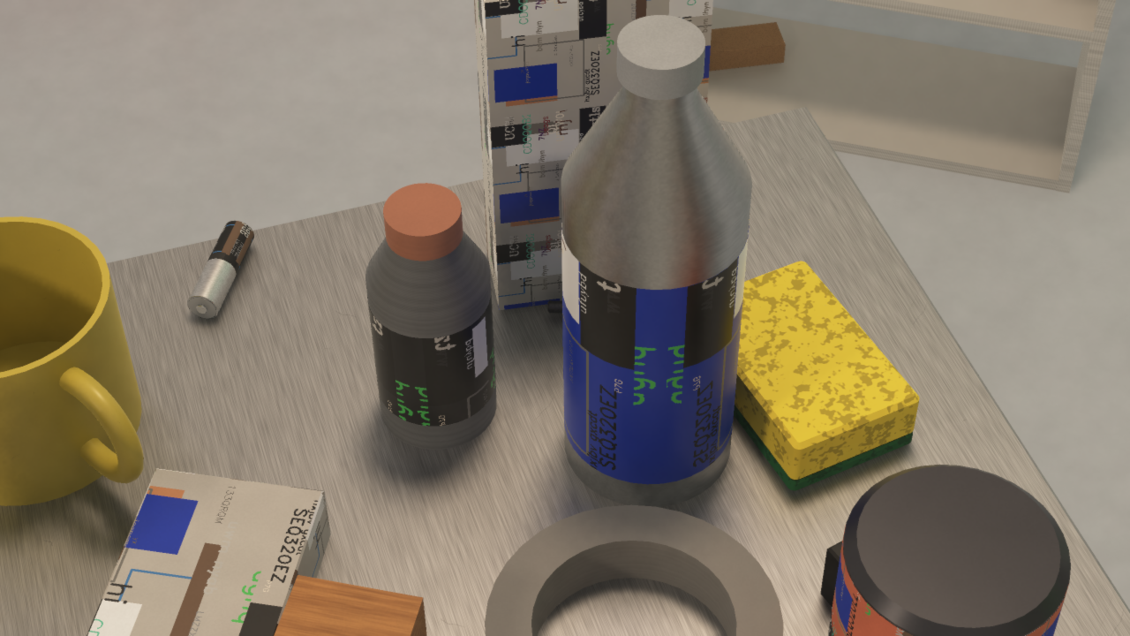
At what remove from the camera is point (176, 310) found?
0.863 m

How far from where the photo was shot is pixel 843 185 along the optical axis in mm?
917

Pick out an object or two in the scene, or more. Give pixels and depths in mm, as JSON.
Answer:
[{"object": "battery", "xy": [221, 269], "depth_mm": 862}]

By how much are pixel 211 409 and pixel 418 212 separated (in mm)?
148

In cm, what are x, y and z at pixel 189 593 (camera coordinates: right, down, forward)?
(-14.0, 10.2, 72.1)

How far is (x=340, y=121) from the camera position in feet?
7.928

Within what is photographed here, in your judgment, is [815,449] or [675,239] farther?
[815,449]

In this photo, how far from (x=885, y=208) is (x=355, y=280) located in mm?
1503

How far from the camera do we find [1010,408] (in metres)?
2.078

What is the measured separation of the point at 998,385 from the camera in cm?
210.1

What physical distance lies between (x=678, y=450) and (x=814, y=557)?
6.9 cm

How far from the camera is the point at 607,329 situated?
0.715 meters

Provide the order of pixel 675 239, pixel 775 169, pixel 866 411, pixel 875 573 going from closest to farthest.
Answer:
pixel 875 573 → pixel 675 239 → pixel 866 411 → pixel 775 169

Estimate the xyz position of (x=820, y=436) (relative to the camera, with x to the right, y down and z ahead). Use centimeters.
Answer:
(10.2, 4.7, 77.2)

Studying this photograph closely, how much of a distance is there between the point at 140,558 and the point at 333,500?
0.088 metres

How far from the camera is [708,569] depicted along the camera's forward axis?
73.3 cm

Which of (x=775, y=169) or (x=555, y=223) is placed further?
(x=775, y=169)

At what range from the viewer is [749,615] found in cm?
71.8
